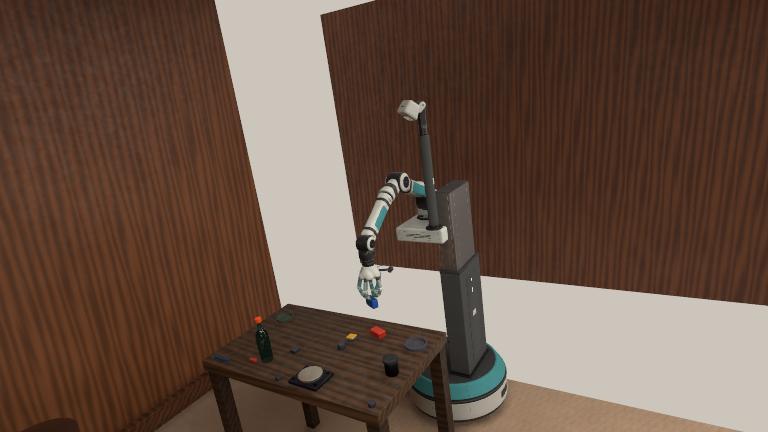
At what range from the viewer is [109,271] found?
9.038 feet

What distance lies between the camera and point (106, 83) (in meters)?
2.708

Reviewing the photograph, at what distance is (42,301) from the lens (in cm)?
246.6

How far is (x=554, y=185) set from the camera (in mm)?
3916

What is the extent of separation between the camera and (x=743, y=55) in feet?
9.922

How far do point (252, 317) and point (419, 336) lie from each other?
2.024 metres

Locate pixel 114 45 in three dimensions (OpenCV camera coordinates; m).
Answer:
(-1.610, -1.018, 2.740)

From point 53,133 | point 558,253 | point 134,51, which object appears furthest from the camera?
point 558,253

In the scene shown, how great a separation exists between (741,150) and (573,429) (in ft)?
7.461

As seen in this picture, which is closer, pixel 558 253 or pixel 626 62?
pixel 626 62

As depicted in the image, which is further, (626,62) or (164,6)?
(626,62)

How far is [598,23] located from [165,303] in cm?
366.6

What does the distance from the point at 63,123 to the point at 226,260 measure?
4.573ft

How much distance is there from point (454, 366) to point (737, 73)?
2.706 m

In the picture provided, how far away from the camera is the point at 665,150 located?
134.47 inches

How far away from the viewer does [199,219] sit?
10.714ft

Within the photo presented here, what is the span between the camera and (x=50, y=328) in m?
2.502

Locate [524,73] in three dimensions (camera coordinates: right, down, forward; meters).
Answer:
(1.155, -1.171, 3.770)

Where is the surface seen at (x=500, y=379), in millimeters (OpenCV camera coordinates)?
(680, 954, 2677)

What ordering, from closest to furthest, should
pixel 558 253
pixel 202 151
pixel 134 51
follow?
pixel 134 51
pixel 202 151
pixel 558 253

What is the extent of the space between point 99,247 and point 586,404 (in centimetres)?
299.6

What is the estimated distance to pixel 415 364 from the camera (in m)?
1.912

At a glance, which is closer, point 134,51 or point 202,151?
point 134,51
